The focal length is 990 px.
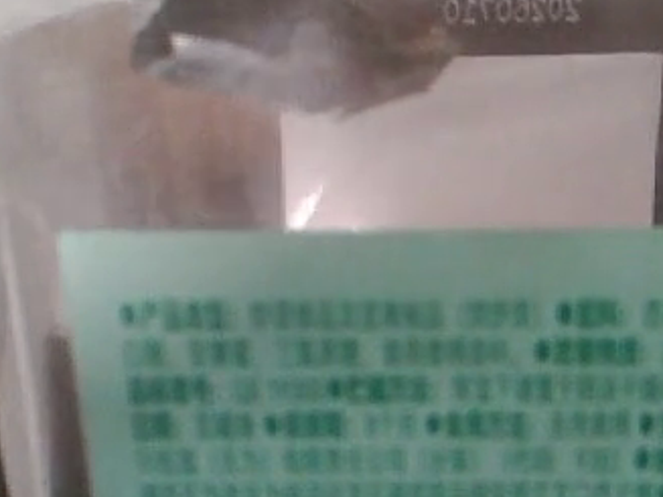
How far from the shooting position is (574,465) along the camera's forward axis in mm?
74

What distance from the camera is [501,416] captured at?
0.243 ft

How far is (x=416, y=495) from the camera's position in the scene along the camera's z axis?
76 millimetres

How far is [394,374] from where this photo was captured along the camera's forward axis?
0.075 m

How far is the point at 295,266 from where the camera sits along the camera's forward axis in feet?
0.246

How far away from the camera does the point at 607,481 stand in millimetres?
74

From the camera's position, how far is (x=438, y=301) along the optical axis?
0.073 meters

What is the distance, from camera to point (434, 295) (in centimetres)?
7.3

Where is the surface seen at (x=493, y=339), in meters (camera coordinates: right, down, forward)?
(0.012, 0.007, 0.073)

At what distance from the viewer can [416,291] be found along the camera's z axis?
0.074 meters

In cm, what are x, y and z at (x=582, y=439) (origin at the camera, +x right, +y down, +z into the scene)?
(1.9, 1.4, 7.3)

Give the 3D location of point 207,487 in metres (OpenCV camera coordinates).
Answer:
(-0.009, 0.018, 0.078)
